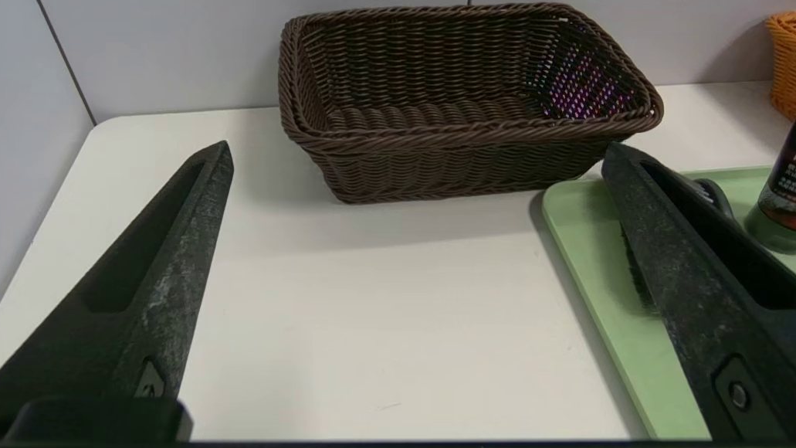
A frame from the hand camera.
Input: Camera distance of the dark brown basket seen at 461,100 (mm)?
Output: 540 mm
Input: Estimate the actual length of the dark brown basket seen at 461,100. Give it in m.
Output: 0.296 m
